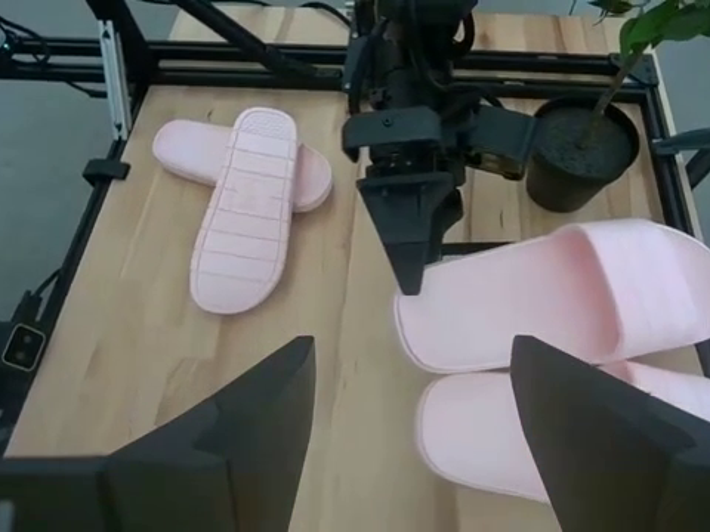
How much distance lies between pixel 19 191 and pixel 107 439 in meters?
1.667

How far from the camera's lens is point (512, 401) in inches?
12.56

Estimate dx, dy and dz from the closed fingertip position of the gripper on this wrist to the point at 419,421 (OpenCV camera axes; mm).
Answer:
(28, 86, 215)

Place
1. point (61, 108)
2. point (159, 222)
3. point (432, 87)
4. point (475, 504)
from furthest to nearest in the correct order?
1. point (61, 108)
2. point (159, 222)
3. point (475, 504)
4. point (432, 87)

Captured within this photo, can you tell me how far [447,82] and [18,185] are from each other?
1971mm

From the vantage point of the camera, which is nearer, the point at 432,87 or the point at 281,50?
the point at 432,87

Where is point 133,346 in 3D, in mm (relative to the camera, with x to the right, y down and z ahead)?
(-249, 91, 557)

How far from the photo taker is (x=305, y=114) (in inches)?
27.67

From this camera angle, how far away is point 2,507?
0.122 ft

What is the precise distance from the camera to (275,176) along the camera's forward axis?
0.569 meters

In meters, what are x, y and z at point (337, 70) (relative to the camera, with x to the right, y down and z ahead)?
(-0.024, -0.290, 0.719)

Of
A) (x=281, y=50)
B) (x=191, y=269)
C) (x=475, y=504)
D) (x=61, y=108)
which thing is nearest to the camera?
(x=475, y=504)

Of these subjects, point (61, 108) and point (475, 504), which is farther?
point (61, 108)

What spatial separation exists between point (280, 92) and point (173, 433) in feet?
2.379

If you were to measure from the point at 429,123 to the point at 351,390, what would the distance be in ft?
1.093

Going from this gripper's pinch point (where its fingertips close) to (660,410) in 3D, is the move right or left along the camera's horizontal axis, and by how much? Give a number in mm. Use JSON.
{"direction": "right", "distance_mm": 29}

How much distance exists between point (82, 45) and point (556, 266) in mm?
787

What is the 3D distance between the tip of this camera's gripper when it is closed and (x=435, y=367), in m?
0.230

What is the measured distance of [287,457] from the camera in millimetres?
82

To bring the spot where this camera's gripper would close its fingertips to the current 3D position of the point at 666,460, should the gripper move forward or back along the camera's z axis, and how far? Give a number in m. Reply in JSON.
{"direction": "back", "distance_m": 0.051}

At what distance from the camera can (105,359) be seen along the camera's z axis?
55.2 cm

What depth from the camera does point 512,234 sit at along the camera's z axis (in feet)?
1.937

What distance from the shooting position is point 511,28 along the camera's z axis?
75.2 cm

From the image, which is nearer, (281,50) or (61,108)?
(281,50)

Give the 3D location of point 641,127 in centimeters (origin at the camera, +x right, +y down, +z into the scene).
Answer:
(40.1, -19.4, 65.4)

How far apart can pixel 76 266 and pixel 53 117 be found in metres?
1.693

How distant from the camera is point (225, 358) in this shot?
1.778 ft
